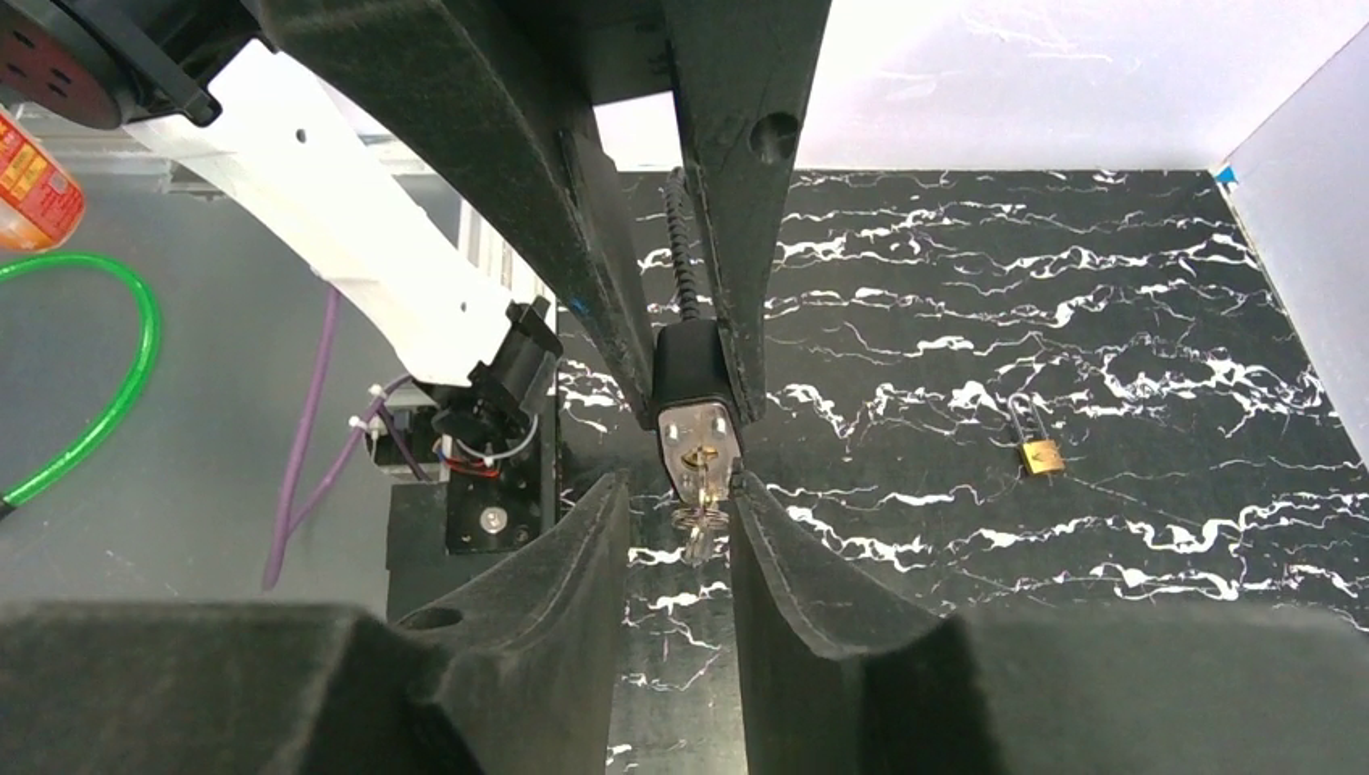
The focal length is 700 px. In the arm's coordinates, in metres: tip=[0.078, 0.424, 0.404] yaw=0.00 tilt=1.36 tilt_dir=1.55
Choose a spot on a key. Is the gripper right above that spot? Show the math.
Key: at (701, 502)
Spot straight below the gripper: (674, 496)
Offset right in the image ≈ 0.006 m
Offset up in the image ≈ 0.000 m
Image right, in the arm's axes = (cos(yaw), sin(yaw)) = (cos(0.00), sin(0.00)) = (1.000, 0.000)
Image up, in the arm's axes = (-sin(yaw), cos(yaw)) = (0.000, 1.000)
Move = offset right × image right + offset up × image up = 0.006 × (1.000, 0.000) + 0.000 × (0.000, 1.000) = (0.006, 0.000) m
New position = tip + move = (0.078, 0.424) + (0.006, 0.000) = (0.084, 0.424) m
Length of the move = √(0.006² + 0.000²) = 0.006 m
Lined up (within 0.02 m)? 0.006 < 0.02, so yes
